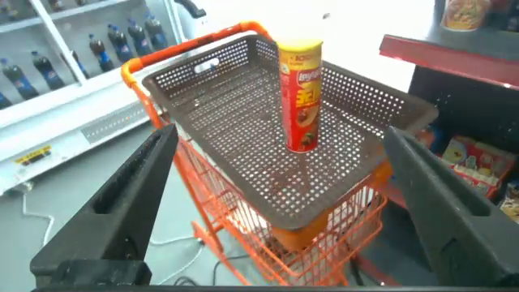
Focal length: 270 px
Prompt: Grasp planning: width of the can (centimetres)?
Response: 6.2

